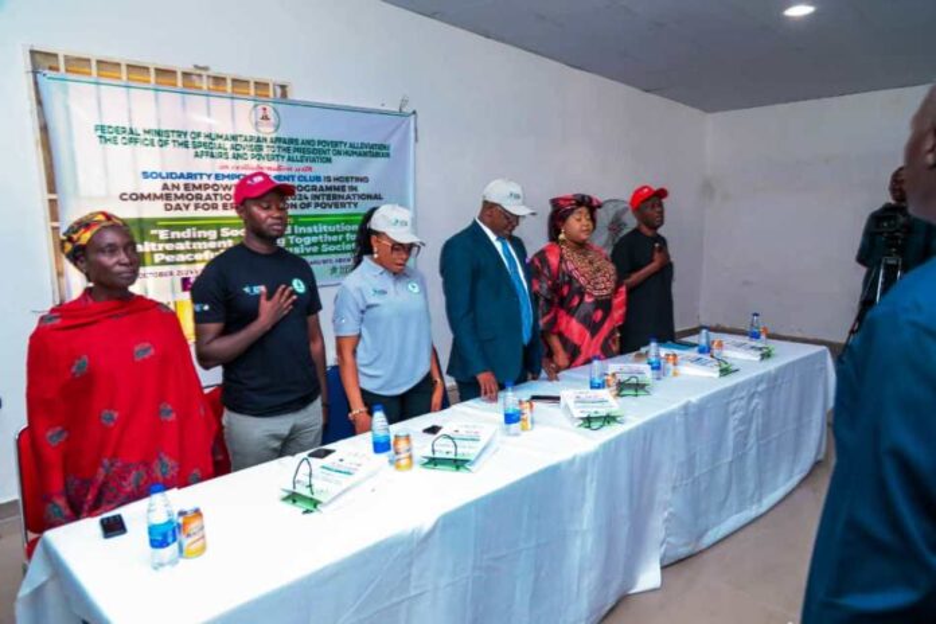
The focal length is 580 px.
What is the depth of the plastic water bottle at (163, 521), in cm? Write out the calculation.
Edge pixels: (159, 483), (165, 567)
True size ≈ 15.2 cm
Apparent size = sqrt((165 - 159)^2 + (567 - 483)^2) = 84 px
Depth = focal length * true size / apparent size = 580 * 15.2 / 84 = 105.0 cm
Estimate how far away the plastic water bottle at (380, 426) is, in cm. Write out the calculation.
Edge pixels: (378, 404), (382, 454)
True size ≈ 13.3 cm
Apparent size = sqrt((382 - 378)^2 + (454 - 404)^2) = 50 px
Depth = focal length * true size / apparent size = 580 * 13.3 / 50 = 154.3 cm
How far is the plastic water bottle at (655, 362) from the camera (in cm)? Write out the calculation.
Edge pixels: (653, 339), (656, 379)
True size ≈ 15.9 cm
Apparent size = sqrt((656 - 653)^2 + (379 - 339)^2) = 40 px
Depth = focal length * true size / apparent size = 580 * 15.9 / 40 = 230.6 cm
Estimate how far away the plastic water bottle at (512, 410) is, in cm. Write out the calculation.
Edge pixels: (510, 387), (512, 434)
True size ≈ 13.8 cm
Apparent size = sqrt((512 - 510)^2 + (434 - 387)^2) = 47 px
Depth = focal length * true size / apparent size = 580 * 13.8 / 47 = 170.3 cm
